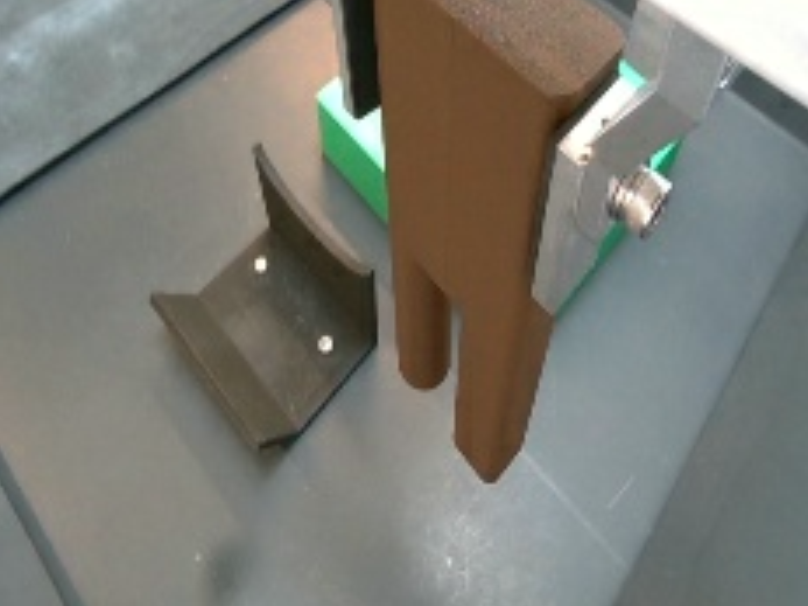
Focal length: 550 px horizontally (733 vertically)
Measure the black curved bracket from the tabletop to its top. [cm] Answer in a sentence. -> The black curved bracket stands 5.7 centimetres high.
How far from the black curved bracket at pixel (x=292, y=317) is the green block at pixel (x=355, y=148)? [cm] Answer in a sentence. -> Taking depth into account, the green block at pixel (x=355, y=148) and the black curved bracket at pixel (x=292, y=317) are 11.3 centimetres apart.
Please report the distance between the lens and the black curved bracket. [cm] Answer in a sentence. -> In this image, the depth of the black curved bracket is roughly 41.1 centimetres.
